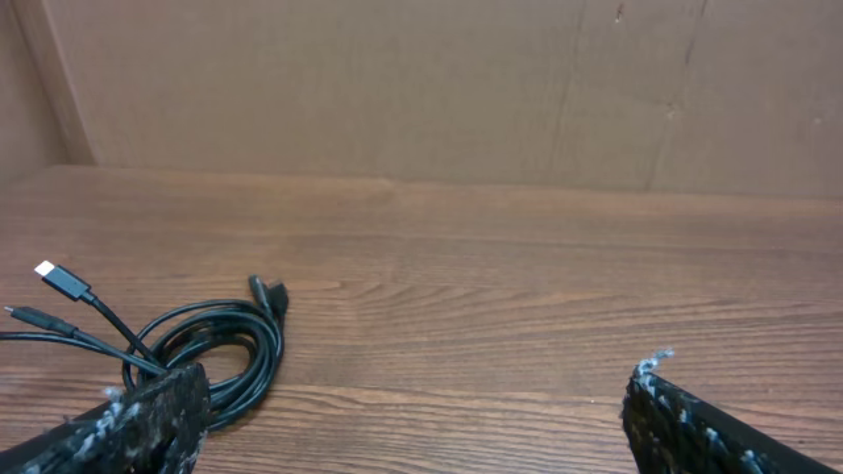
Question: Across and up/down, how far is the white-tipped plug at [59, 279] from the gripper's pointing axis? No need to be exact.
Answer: 23 centimeters to the left, 7 centimeters down

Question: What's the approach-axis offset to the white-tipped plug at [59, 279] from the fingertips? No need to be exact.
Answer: About 16 centimeters

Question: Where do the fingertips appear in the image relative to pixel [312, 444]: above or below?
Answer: Above

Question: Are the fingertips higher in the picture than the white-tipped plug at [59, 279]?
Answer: No

